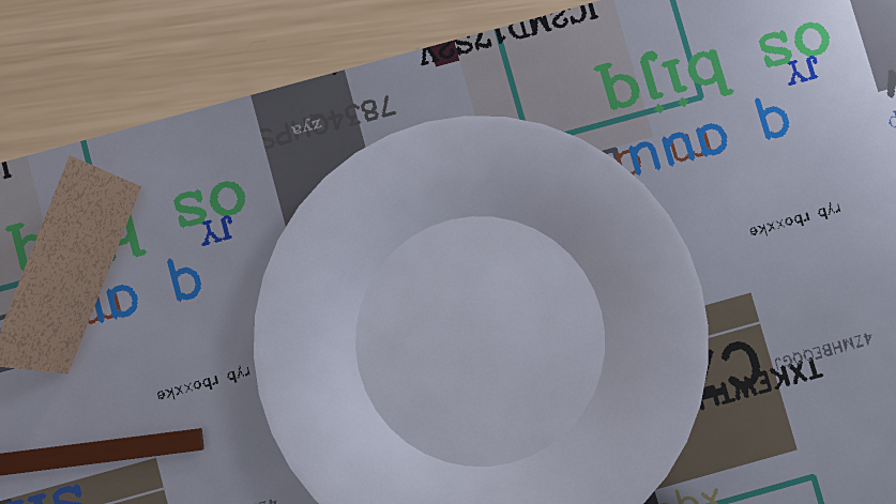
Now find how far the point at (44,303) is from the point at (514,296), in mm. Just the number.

171

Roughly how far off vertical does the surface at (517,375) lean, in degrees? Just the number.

90

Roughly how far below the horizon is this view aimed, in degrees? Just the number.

86

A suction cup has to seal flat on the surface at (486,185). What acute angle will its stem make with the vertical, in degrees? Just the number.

24

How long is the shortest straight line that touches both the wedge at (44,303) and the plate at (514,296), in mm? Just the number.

61

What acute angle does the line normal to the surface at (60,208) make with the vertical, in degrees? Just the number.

76

